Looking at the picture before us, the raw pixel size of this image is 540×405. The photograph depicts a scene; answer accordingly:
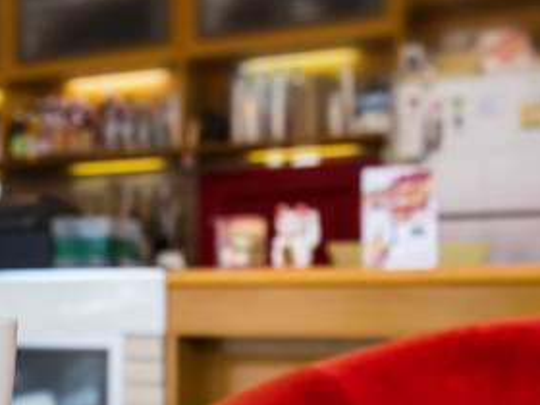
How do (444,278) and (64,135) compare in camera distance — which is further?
(64,135)

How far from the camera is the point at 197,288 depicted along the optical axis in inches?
91.1

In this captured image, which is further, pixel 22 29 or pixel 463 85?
pixel 22 29

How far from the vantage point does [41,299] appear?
2427mm

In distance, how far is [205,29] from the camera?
4571mm

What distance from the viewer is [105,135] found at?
4.79 metres

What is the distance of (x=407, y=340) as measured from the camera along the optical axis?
104 cm

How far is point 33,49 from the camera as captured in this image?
16.1ft

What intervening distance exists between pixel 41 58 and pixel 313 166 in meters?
1.58

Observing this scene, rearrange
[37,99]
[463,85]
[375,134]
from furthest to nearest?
[37,99], [375,134], [463,85]

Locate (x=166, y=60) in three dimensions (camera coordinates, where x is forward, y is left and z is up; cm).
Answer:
(462, 49, 67)

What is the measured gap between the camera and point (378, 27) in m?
4.22

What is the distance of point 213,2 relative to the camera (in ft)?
15.0

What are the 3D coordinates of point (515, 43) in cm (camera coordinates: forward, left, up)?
(414, -100, 65)

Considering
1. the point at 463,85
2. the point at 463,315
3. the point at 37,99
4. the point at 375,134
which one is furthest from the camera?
the point at 37,99

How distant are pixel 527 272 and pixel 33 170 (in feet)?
11.5

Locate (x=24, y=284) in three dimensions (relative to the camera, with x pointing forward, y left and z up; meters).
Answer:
(2.44, 0.63, -0.21)

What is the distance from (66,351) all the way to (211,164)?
2.38m

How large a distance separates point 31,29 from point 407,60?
2019 millimetres

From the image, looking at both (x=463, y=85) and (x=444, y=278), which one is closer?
(x=444, y=278)

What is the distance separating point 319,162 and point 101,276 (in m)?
2.25

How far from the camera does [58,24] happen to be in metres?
4.88

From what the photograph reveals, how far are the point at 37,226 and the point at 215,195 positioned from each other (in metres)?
2.05
